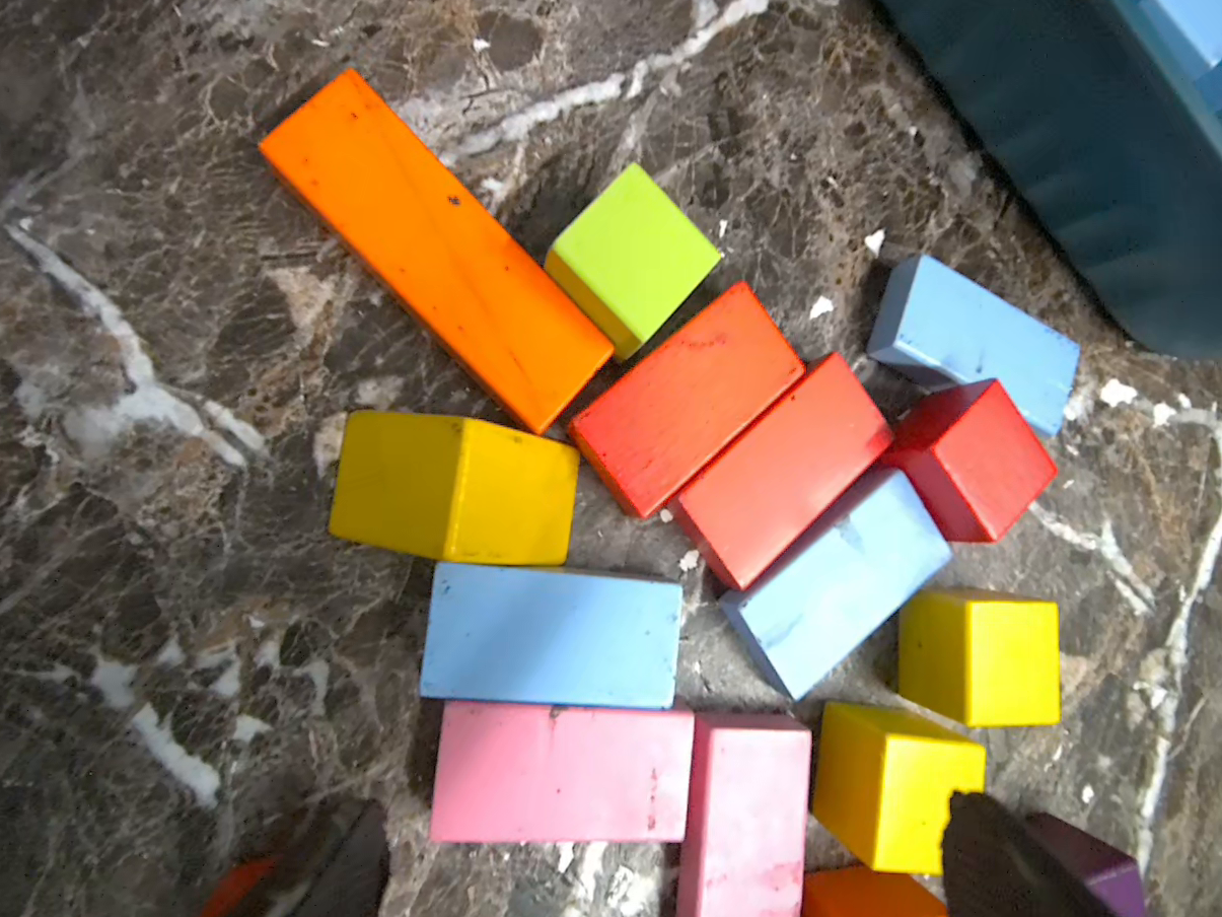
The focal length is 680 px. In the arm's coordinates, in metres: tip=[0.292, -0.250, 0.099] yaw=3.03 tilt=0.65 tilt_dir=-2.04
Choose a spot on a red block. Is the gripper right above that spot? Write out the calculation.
Red block: pixel (755, 499)
Spot straight below the gripper: (579, 708)
Offset right in the picture ≈ 0.045 m
Offset up in the picture ≈ 0.046 m
Picture right, in the arm's axes = (cos(yaw), sin(yaw)) = (cos(3.03), sin(3.03)) = (-0.994, 0.111)
Picture up, in the arm's axes = (-sin(yaw), cos(yaw)) = (-0.111, -0.994)
Move = offset right × picture right + offset up × picture up = 0.045 × (-0.994, 0.111) + 0.046 × (-0.111, -0.994) = (-0.050, -0.041) m
Goal = tip + move = (0.292, -0.250) + (-0.050, -0.041) = (0.242, -0.291) m
Distance to move = √((-0.050)² + (-0.041)²) = 0.065 m
Lined up (within 0.02 m)? 0.065 ≥ 0.02, so no
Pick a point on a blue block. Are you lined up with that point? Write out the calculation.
Blue block: pixel (531, 635)
Spot straight below the gripper: (579, 708)
Offset right in the picture ≈ -0.012 m
Offset up in the picture ≈ 0.016 m
Picture right, in the arm's axes = (cos(yaw), sin(yaw)) = (cos(3.03), sin(3.03)) = (-0.994, 0.111)
Picture up, in the arm's axes = (-sin(yaw), cos(yaw)) = (-0.111, -0.994)
Move = offset right × picture right + offset up × picture up = -0.012 × (-0.994, 0.111) + 0.016 × (-0.111, -0.994) = (0.010, -0.017) m
Goal = tip + move = (0.292, -0.250) + (0.010, -0.017) = (0.302, -0.267) m
Distance to move = √(0.010² + (-0.017)²) = 0.01972 m
Lined up (within 0.02 m)? 0.01972 < 0.02, so yes
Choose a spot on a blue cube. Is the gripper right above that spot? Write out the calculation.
Blue cube: pixel (950, 335)
Spot straight below the gripper: (579, 708)
Offset right in the picture ≈ 0.106 m
Offset up in the picture ≈ 0.090 m
Picture right, in the arm's axes = (cos(yaw), sin(yaw)) = (cos(3.03), sin(3.03)) = (-0.994, 0.111)
Picture up, in the arm's axes = (-sin(yaw), cos(yaw)) = (-0.111, -0.994)
Move = offset right × picture right + offset up × picture up = 0.106 × (-0.994, 0.111) + 0.090 × (-0.111, -0.994) = (-0.115, -0.078) m
Goal = tip + move = (0.292, -0.250) + (-0.115, -0.078) = (0.177, -0.328) m
Distance to move = √((-0.115)² + (-0.078)²) = 0.139 m
Lined up (within 0.02 m)? 0.139 ≥ 0.02, so no
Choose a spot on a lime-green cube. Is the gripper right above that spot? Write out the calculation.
Lime-green cube: pixel (633, 255)
Spot straight below the gripper: (579, 708)
Offset right in the picture ≈ 0.008 m
Offset up in the picture ≈ 0.098 m
Picture right, in the arm's axes = (cos(yaw), sin(yaw)) = (cos(3.03), sin(3.03)) = (-0.994, 0.111)
Picture up, in the arm's axes = (-sin(yaw), cos(yaw)) = (-0.111, -0.994)
Move = offset right × picture right + offset up × picture up = 0.008 × (-0.994, 0.111) + 0.098 × (-0.111, -0.994) = (-0.019, -0.097) m
Goal = tip + move = (0.292, -0.250) + (-0.019, -0.097) = (0.273, -0.347) m
Distance to move = √((-0.019)² + (-0.097)²) = 0.099 m
Lined up (within 0.02 m)? 0.099 ≥ 0.02, so no
